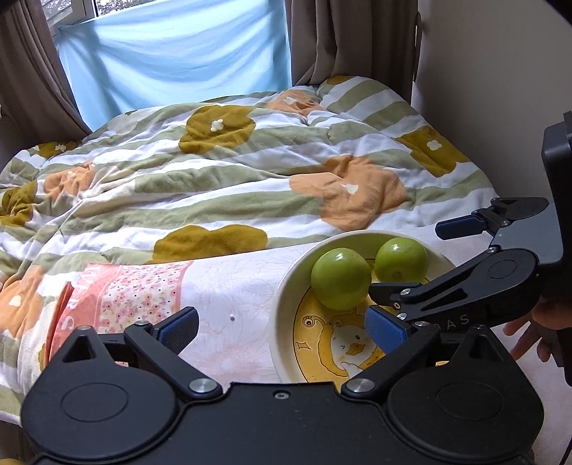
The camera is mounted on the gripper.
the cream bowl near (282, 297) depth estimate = 8.9 in
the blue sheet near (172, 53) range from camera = 37.9 in
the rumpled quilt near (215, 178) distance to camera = 26.2 in
